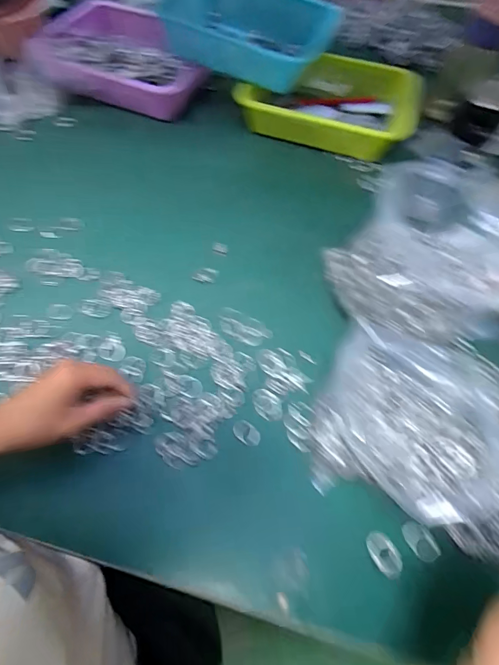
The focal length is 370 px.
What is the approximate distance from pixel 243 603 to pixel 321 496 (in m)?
0.114

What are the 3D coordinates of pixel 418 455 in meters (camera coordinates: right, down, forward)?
(0.140, 0.100, 0.343)

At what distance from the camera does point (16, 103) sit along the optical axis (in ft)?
1.881

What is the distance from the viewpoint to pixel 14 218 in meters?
0.488

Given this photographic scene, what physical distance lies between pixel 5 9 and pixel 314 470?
895 millimetres

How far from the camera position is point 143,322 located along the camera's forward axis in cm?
44.3

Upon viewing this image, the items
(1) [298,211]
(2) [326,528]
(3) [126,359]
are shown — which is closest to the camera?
(2) [326,528]

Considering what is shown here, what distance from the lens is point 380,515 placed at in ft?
1.261

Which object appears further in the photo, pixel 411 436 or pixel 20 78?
pixel 20 78

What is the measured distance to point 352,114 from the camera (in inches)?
23.76

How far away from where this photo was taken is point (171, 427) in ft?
1.311

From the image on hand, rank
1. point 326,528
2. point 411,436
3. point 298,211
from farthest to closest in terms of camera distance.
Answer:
point 298,211 → point 326,528 → point 411,436

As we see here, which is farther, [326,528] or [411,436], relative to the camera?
[326,528]

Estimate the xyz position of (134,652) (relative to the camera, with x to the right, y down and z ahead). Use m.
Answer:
(-0.123, 0.323, 0.413)

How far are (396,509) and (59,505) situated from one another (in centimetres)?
32.6

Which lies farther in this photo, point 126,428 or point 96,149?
point 96,149

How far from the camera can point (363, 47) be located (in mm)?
709

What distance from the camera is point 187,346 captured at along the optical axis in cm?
43.5

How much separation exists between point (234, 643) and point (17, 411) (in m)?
0.988

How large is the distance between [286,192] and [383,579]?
478 mm

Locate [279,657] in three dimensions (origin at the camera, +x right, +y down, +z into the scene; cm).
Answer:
(5.8, 74.5, 97.6)

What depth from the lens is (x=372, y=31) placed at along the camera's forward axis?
2.311ft

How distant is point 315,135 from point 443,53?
37.1cm
